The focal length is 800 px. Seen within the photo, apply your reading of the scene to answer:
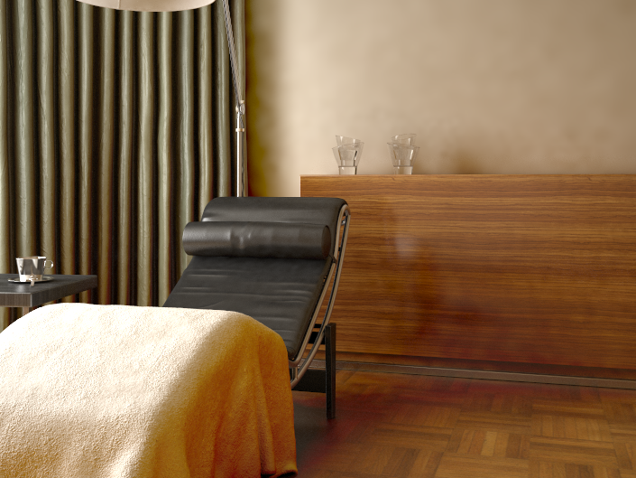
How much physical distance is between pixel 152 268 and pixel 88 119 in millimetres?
775

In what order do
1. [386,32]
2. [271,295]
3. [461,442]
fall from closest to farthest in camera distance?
[461,442], [271,295], [386,32]

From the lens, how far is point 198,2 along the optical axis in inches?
98.7

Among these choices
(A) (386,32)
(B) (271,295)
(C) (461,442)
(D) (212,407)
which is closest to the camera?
(D) (212,407)

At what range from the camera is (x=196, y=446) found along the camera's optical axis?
1.79 meters

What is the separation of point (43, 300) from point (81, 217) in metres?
1.25

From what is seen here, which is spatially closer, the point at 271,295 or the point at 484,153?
the point at 271,295

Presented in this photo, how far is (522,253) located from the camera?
3.45 m

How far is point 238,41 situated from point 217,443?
2528 millimetres

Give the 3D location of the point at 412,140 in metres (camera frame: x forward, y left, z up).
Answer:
(3.68, -0.44, 0.46)

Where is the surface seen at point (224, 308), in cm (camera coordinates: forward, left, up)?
(283, 33, -24)

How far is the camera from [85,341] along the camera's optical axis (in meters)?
1.96

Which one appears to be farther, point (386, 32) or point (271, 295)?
point (386, 32)

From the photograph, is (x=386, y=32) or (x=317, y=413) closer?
(x=317, y=413)

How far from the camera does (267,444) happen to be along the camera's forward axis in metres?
2.11

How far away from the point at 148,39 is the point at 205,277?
4.55 ft

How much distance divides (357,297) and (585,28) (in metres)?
1.66

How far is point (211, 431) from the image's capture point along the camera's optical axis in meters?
1.86

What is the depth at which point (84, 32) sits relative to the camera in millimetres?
3602

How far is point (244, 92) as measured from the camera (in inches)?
157

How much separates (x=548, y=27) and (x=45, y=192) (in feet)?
8.09

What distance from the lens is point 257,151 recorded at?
4.22 meters

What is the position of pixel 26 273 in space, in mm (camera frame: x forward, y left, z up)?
(2646, 967, -113)
